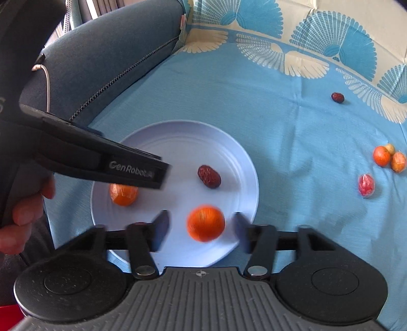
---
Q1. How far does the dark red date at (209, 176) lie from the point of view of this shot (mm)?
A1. 219 mm

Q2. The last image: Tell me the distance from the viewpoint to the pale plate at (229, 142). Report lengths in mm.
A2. 238 mm

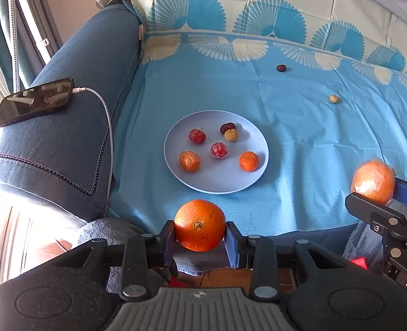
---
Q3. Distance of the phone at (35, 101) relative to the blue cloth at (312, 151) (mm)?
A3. 548 mm

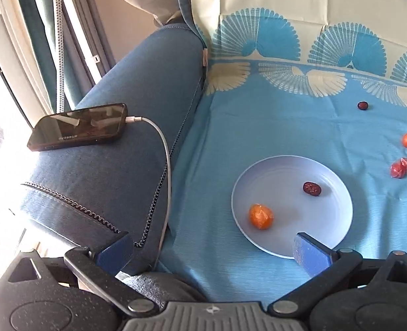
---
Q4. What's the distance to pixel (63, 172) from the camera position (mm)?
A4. 276 mm

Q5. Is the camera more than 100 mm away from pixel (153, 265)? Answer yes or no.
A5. Yes

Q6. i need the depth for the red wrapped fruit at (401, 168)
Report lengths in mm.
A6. 366 mm

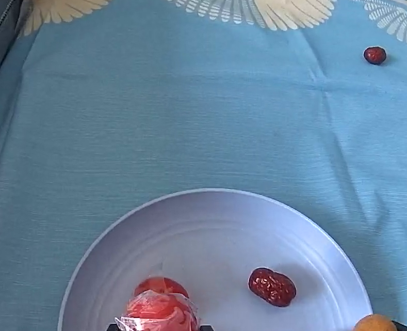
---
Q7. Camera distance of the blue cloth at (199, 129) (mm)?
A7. 333 mm

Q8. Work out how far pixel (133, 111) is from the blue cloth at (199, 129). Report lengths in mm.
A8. 60 mm

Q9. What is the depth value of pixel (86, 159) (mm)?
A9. 293 mm

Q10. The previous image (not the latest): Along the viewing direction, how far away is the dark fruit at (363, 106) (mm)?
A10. 519 mm

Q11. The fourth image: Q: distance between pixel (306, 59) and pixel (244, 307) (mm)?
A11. 293 mm

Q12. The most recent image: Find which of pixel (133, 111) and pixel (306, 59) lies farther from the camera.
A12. Pixel (306, 59)

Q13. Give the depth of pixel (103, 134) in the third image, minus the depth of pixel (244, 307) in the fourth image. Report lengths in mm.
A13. 75 mm

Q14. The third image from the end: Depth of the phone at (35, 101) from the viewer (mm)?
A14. 283 mm

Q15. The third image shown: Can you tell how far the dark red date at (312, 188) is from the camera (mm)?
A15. 374 mm

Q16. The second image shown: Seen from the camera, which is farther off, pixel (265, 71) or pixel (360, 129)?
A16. Pixel (265, 71)

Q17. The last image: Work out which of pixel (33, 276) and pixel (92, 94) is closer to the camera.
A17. Pixel (33, 276)

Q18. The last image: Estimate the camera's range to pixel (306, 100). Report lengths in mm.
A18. 374 mm

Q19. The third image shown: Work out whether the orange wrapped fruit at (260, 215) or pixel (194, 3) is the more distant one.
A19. Pixel (194, 3)

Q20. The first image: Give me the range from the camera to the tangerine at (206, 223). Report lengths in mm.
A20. 136 mm

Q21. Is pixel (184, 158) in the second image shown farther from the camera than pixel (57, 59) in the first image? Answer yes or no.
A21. Yes

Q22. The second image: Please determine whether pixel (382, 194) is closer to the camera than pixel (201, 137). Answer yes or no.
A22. Yes

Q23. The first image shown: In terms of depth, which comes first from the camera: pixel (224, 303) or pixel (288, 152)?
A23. Pixel (224, 303)

